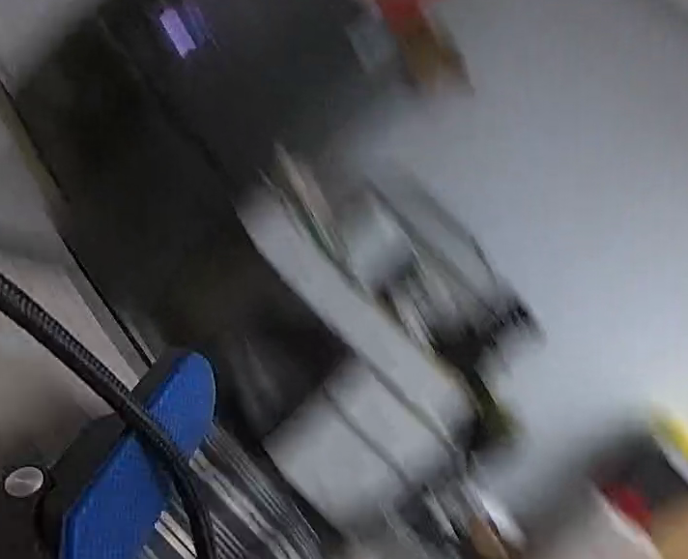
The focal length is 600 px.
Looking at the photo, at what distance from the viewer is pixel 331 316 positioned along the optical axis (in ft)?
5.780

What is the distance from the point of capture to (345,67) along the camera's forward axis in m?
1.817

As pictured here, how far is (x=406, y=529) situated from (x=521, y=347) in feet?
2.866

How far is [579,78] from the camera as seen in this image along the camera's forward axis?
2.130 m

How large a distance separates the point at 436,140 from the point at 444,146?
0.120 ft

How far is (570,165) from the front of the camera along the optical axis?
83.56 inches

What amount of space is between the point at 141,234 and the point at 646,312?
1801 millimetres

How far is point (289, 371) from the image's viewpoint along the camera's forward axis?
1.958m

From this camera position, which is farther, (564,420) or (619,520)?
(564,420)

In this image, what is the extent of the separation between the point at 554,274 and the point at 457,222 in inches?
15.89

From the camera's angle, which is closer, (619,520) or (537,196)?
(619,520)

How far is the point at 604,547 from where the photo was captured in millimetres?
1615

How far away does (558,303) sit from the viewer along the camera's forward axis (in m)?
2.111

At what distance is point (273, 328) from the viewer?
213.8 centimetres

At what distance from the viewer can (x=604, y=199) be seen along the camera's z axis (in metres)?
2.101

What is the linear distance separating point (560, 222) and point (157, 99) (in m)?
1.506

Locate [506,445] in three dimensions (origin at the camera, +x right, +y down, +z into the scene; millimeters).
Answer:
(496, 541, 1837)

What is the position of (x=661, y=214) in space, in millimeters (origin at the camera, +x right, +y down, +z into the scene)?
(1201, -224, 2067)

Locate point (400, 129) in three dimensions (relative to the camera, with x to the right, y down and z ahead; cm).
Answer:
(20.7, -56.1, 221.2)

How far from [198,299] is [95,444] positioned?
6.328ft
